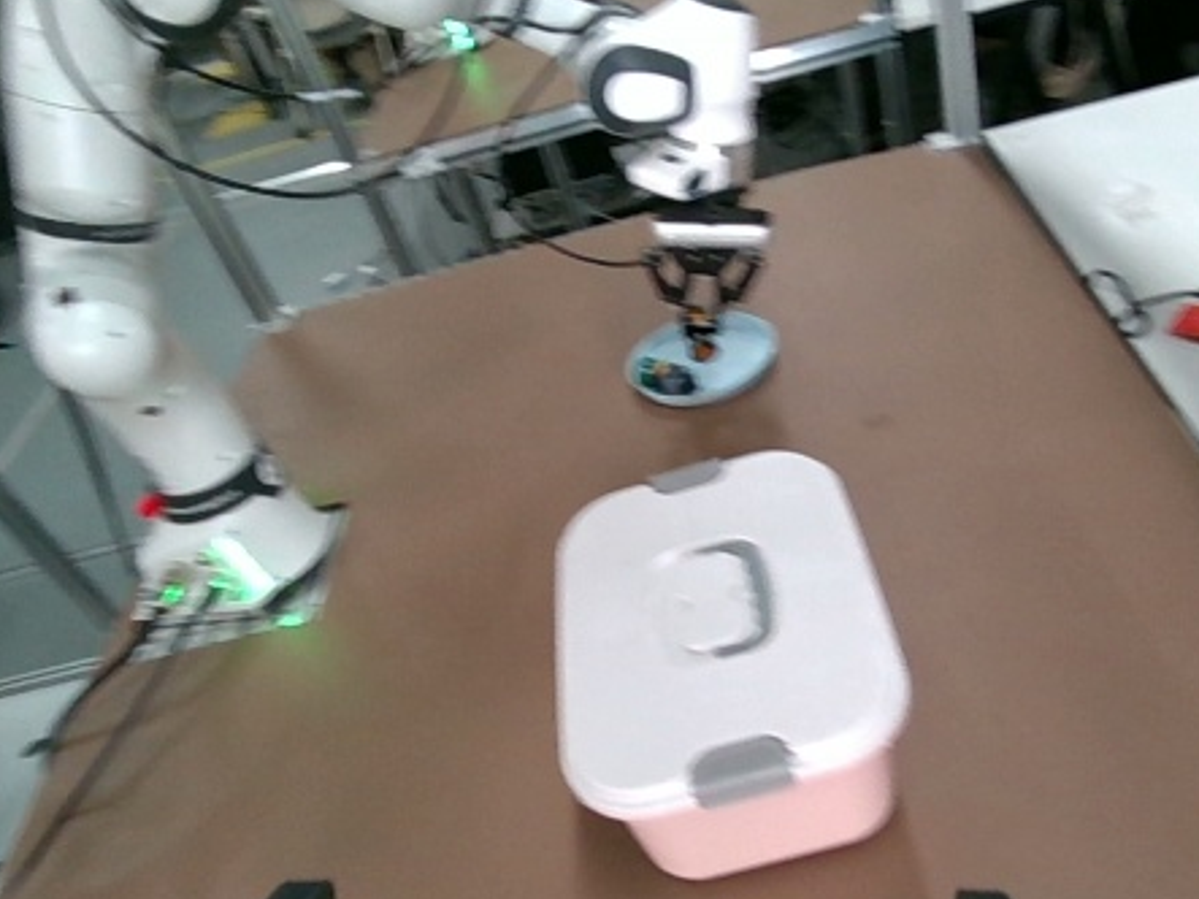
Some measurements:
The box at pixel 732,681: how wide?
=> 23.9 cm
